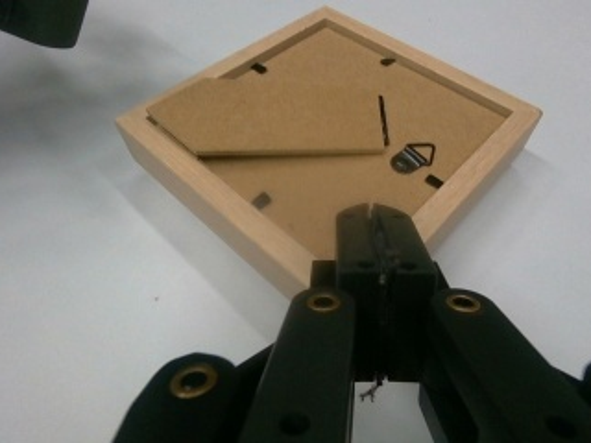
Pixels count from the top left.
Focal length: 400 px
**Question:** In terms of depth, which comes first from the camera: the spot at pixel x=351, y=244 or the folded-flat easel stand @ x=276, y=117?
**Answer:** The spot at pixel x=351, y=244 is closer to the camera.

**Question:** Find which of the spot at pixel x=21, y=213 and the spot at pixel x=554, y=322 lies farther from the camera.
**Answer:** the spot at pixel x=21, y=213

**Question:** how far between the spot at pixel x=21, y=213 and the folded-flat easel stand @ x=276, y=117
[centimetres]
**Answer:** About 11.3 centimetres.

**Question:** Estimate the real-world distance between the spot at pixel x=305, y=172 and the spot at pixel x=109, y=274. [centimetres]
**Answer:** 8.2 centimetres or so.

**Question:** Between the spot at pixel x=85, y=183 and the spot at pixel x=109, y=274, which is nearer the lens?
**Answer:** the spot at pixel x=109, y=274

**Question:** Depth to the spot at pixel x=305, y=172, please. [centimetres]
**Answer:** Roughly 14.3 centimetres from the viewpoint.

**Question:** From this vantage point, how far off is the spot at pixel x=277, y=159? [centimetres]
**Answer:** About 14.7 centimetres from the camera.

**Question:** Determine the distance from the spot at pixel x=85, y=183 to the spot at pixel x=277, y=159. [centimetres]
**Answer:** 9.1 centimetres or so.

